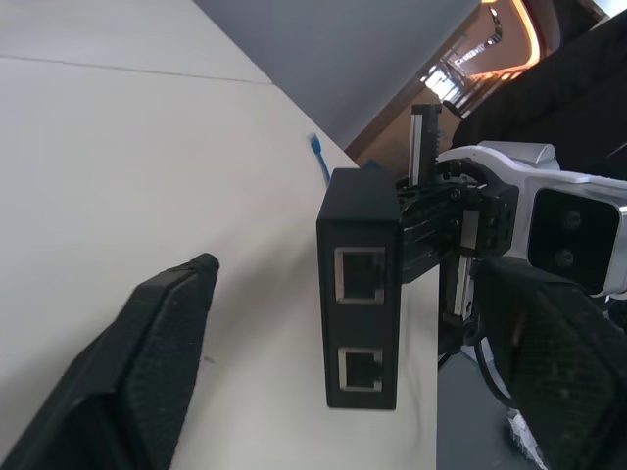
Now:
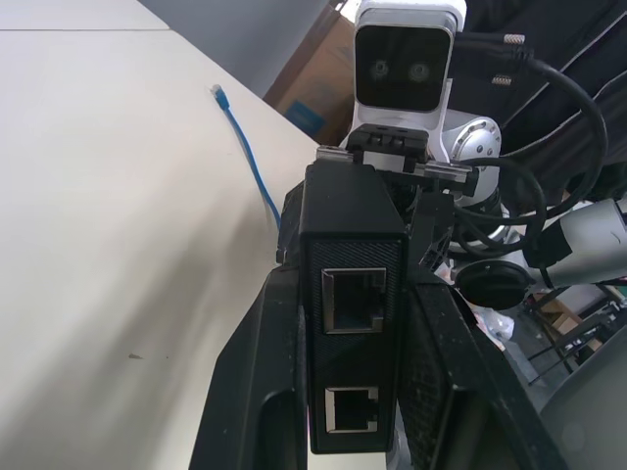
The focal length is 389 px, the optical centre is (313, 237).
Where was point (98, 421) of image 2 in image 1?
hidden
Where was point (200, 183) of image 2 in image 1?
[284, 215]
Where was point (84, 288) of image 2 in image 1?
hidden
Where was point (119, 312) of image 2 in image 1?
hidden
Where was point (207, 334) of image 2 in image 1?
[275, 352]
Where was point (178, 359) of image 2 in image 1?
[247, 370]
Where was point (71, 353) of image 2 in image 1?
hidden
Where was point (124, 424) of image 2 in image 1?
[193, 417]
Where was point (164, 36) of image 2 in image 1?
[267, 89]
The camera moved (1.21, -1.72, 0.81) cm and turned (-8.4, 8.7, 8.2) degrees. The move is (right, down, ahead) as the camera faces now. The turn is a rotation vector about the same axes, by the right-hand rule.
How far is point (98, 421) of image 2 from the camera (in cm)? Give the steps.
In image 1: hidden, so can't triangulate
Depth by eye ≈ 16.1 cm
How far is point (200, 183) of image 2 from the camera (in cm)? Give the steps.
In image 1: (284, 215)
Lens distortion: small
Corrected for the turn = (284, 215) rotated by (8.4, -8.7, -8.2) degrees = (215, 165)
Shift in y = 165 - 183 = -18 px
Pixels from centre = 165 - 237 = -72 px
Depth = (focal length * move down - pixels from centre * move ahead) / shift = (389 * (-1.72) - (-72) * 0.81) / (-18) = (-669.08 - (-58.32)) / (-18) = -610.76 / (-18) = 33.9 cm
